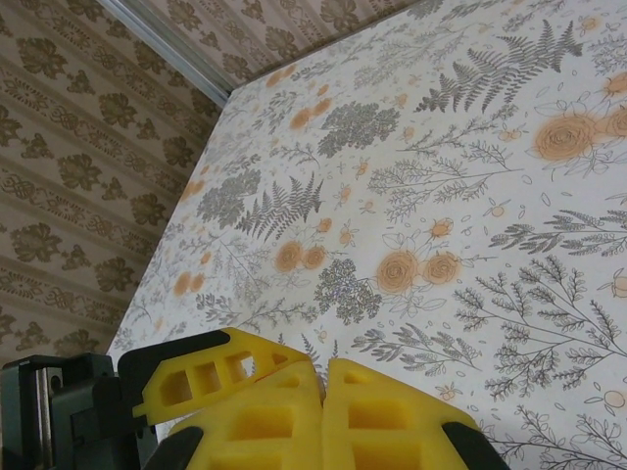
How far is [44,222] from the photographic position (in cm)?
63.7

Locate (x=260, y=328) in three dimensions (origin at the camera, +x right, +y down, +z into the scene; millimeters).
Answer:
(-62, 103, 422)

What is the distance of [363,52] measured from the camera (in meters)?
0.55

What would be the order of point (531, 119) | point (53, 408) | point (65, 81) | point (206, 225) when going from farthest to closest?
point (65, 81) > point (206, 225) > point (531, 119) > point (53, 408)

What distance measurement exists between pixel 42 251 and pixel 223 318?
388mm

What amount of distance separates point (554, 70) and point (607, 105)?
6.5 centimetres

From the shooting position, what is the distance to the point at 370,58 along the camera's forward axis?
0.54m

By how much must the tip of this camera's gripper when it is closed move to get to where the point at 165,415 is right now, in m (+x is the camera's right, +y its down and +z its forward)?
(-0.052, 0.025, 0.035)

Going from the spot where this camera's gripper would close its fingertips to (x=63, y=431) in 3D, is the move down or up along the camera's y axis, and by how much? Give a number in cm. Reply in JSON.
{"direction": "down", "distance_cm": 2.8}

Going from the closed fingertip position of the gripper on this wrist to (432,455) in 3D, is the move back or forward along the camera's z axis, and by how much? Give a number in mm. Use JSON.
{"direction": "back", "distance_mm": 37}

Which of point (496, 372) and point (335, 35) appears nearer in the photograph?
point (496, 372)

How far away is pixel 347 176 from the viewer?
0.45m

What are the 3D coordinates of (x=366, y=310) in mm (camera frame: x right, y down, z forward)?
(45, 69, 344)

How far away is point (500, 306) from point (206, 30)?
0.74 metres

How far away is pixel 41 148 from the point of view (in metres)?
0.64

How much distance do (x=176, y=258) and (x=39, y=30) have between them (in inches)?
17.76

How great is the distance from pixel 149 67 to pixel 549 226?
0.78 meters

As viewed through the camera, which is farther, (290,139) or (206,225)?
(206,225)

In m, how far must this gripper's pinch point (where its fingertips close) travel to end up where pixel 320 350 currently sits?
0.27

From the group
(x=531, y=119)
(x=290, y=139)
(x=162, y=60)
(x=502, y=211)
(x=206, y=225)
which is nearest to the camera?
(x=502, y=211)

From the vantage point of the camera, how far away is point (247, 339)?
0.15 metres

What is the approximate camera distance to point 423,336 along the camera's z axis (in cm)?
30.0

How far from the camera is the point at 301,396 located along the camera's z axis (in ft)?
0.24

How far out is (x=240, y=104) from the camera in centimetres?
75.6

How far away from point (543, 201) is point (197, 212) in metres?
0.53

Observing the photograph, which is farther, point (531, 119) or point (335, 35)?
point (335, 35)

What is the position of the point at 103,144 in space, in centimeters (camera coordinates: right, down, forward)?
(-39.6, -16.8, 70.5)
